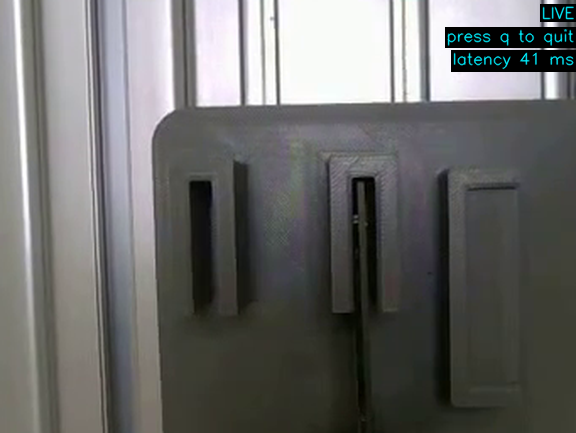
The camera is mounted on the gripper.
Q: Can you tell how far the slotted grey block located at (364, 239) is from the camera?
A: Roughly 5.9 inches
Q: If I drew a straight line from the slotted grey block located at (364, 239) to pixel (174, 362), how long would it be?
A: Roughly 2.4 inches
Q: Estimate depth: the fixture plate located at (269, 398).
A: Roughly 6.7 inches
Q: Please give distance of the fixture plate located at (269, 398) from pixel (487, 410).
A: Roughly 2.2 inches
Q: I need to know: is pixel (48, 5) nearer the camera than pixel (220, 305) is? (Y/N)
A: N
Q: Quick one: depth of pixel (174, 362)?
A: Roughly 6.8 inches
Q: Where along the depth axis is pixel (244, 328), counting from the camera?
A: Roughly 6.7 inches
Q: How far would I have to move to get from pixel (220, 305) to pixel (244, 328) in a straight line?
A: Roughly 0.9 inches
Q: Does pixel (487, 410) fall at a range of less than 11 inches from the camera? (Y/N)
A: Y
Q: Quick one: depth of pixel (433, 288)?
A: Roughly 6.6 inches
